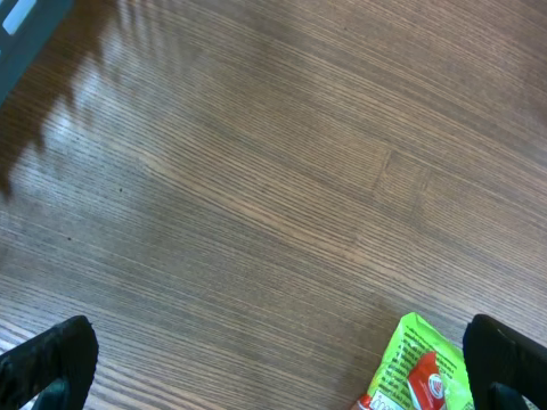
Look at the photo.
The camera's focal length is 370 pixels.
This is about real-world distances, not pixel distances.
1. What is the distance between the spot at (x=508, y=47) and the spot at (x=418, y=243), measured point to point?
7.9 in
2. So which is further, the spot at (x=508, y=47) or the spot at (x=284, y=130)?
the spot at (x=508, y=47)
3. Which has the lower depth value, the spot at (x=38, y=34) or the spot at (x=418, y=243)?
the spot at (x=38, y=34)
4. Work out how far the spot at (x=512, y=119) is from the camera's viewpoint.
12.3 in
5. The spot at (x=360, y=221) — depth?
10.9 in
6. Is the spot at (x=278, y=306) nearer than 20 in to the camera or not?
yes
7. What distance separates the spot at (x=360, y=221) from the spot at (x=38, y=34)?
9.9 in
